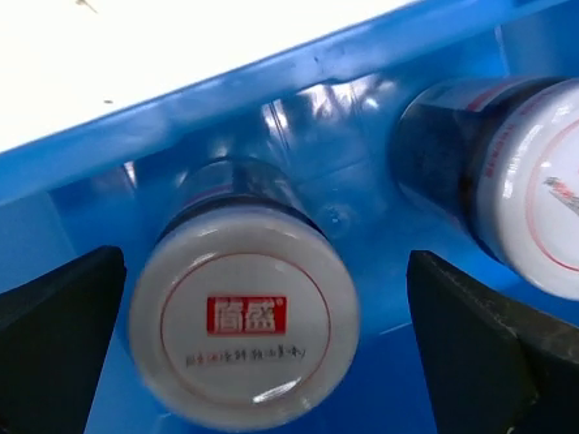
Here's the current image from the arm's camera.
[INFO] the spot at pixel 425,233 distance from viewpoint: 23.8 cm.
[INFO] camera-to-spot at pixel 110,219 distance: 21.9 cm.
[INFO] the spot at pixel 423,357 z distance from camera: 13.5 cm.
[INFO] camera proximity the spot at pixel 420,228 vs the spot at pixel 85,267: The spot at pixel 85,267.
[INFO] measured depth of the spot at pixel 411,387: 23.3 cm.
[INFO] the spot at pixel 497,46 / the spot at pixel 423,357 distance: 14.9 cm.
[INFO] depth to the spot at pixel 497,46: 21.9 cm.
